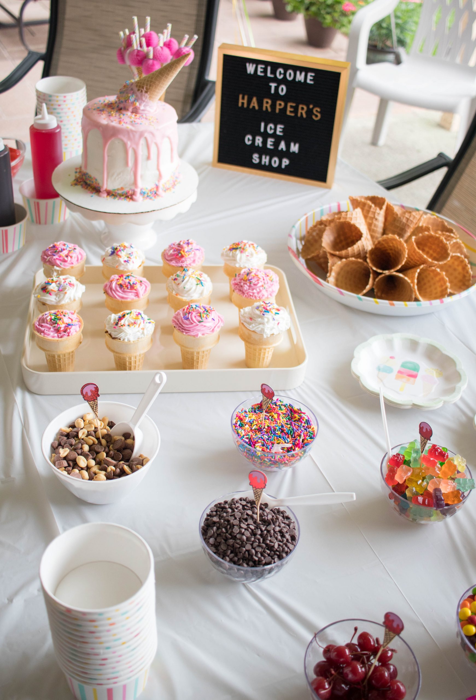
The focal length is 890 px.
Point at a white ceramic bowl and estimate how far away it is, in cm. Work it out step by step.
Pixel: (111, 485)
Endpoints: (43, 454), (157, 451)
Apparent span = √((157 − 43)² + (454 − 451)²) = 114 px
Actual span ≈ 13.2 cm
Distance from the camera = focal length × actual span ÷ apparent span = 890 × 13.2 ÷ 114 = 103.1 cm
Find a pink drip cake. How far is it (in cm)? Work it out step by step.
Pixel: (132, 140)
Endpoints: (111, 196), (175, 59)
Apparent span = √((175 − 111)² + (196 − 59)²) = 151 px
Actual span ≈ 22.6 cm
Distance from the camera = focal length × actual span ÷ apparent span = 890 × 22.6 ÷ 151 = 133.2 cm
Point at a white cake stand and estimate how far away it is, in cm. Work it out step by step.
Pixel: (125, 210)
Endpoints: (61, 199), (187, 210)
Apparent span = √((187 − 61)² + (210 − 199)²) = 126 px
Actual span ≈ 19.1 cm
Distance from the camera = focal length × actual span ÷ apparent span = 890 × 19.1 ÷ 126 = 134.9 cm
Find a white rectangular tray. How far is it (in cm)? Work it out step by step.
Pixel: (164, 345)
Endpoints: (24, 347), (303, 345)
Apparent span = √((303 − 24)² + (347 − 345)²) = 279 px
Actual span ≈ 38.8 cm
Distance from the camera = focal length × actual span ÷ apparent span = 890 × 38.8 ÷ 279 = 123.8 cm
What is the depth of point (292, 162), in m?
1.636
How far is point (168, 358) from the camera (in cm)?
123.9
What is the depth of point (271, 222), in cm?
154.2
